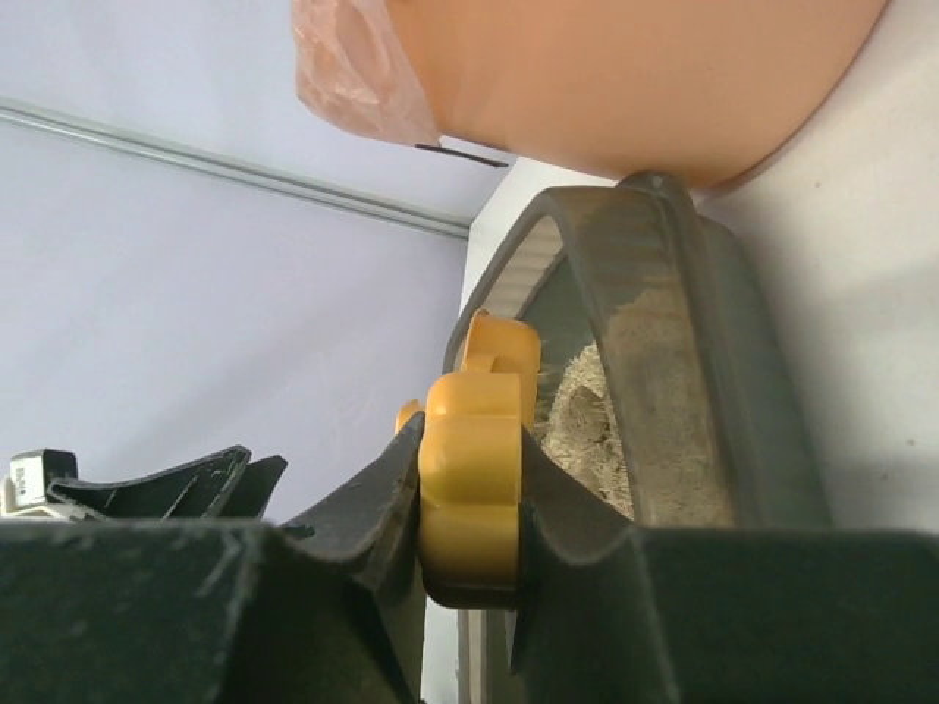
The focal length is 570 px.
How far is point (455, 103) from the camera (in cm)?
27.2
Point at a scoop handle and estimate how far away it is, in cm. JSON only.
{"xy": [473, 483], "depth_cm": 9.2}
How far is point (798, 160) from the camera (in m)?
0.290
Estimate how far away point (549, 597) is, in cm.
6.5
